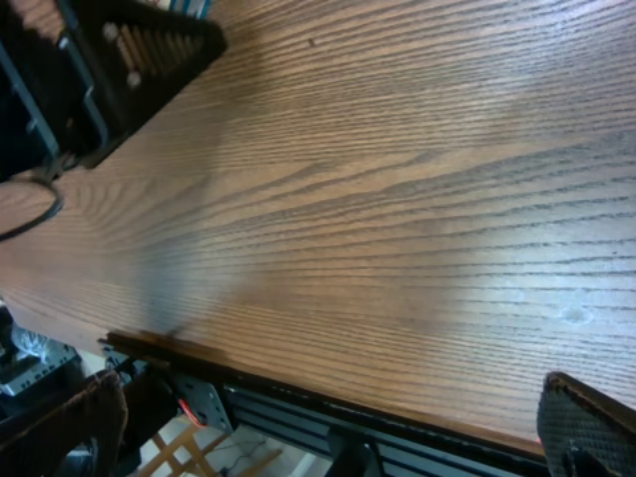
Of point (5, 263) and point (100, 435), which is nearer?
point (100, 435)

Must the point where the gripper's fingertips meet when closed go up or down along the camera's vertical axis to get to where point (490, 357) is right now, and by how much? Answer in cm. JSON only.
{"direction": "down", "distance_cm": 3.8}

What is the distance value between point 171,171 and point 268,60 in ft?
0.48

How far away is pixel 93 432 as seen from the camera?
84 millimetres

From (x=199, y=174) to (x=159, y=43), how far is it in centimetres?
14.1

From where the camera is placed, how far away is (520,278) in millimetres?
227

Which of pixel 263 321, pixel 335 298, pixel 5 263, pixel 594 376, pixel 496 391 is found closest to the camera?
pixel 594 376

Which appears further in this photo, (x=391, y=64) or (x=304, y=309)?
(x=304, y=309)

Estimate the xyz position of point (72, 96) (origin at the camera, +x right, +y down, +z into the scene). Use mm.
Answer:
(-108, -63, 190)

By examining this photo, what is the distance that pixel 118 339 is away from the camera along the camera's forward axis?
566 mm

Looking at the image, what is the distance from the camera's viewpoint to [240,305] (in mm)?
388

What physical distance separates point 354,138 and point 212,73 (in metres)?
0.11

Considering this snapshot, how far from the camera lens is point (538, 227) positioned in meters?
0.21

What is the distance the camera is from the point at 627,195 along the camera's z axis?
0.18 m

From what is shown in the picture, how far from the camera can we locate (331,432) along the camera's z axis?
0.36m

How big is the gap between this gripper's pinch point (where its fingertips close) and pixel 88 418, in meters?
0.05

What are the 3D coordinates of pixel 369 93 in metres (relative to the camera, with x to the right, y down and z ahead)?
(0.028, -0.078, 0.230)

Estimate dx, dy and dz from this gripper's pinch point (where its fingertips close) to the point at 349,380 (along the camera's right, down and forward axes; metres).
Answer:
(0.023, 0.080, 0.252)

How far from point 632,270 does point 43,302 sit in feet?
2.62

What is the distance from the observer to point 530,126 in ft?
0.63

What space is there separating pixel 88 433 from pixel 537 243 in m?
0.20

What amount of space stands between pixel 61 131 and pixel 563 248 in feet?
0.78

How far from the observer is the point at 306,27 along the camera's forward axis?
9.22 inches

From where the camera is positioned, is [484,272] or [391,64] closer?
[391,64]

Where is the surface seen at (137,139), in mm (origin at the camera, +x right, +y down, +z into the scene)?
(-154, -84, 370)

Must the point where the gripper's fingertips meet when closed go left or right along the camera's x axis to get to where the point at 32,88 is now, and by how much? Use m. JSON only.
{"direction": "left", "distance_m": 0.121}

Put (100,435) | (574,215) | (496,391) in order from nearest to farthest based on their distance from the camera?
(100,435)
(574,215)
(496,391)
